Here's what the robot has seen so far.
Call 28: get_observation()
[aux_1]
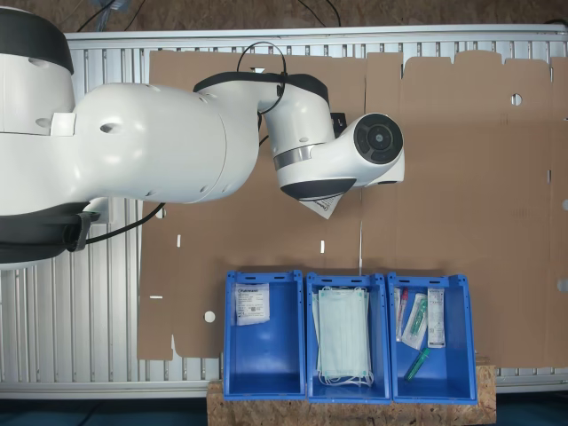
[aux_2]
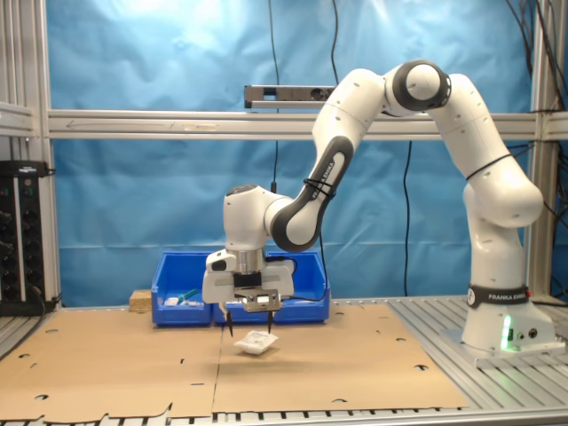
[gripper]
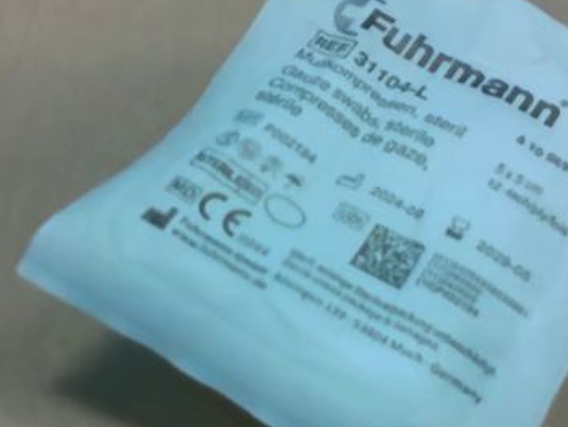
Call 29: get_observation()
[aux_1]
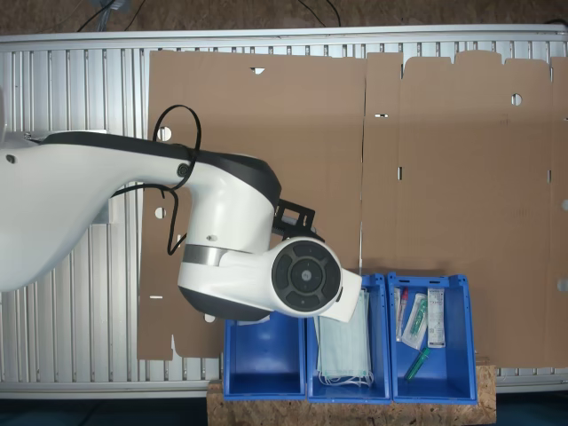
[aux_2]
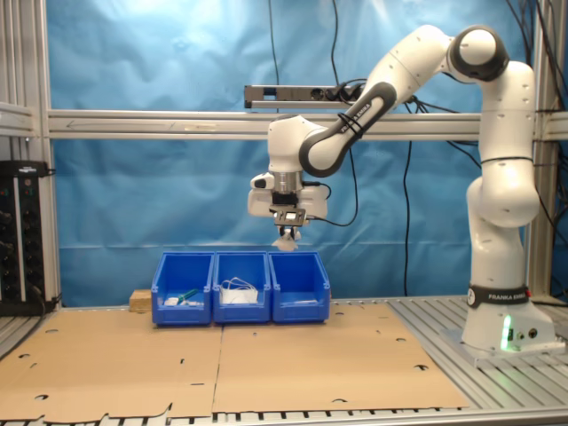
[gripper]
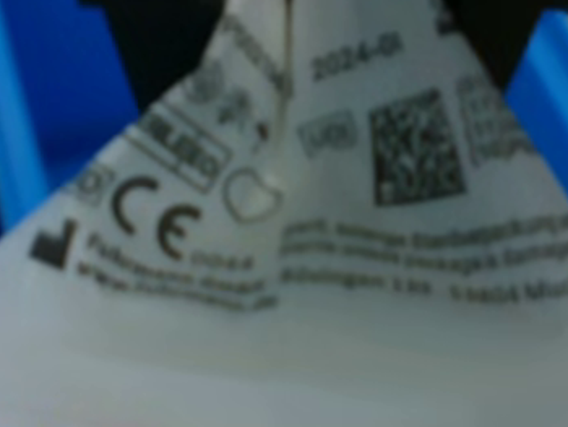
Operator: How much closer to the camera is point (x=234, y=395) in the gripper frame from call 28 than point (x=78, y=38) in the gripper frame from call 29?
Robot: 215mm
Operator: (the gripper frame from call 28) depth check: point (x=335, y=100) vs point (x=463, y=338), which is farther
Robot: point (x=335, y=100)
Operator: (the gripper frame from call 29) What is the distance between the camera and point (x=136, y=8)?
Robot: approx. 100mm
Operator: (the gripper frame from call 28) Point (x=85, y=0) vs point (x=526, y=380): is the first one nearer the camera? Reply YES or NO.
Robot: NO
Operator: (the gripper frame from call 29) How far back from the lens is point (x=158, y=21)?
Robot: approx. 101mm
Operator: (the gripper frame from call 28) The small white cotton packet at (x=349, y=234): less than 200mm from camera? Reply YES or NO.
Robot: YES
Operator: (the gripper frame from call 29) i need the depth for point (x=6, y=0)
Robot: approx. 326mm
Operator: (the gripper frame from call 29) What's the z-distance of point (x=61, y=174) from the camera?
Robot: approx. 374mm
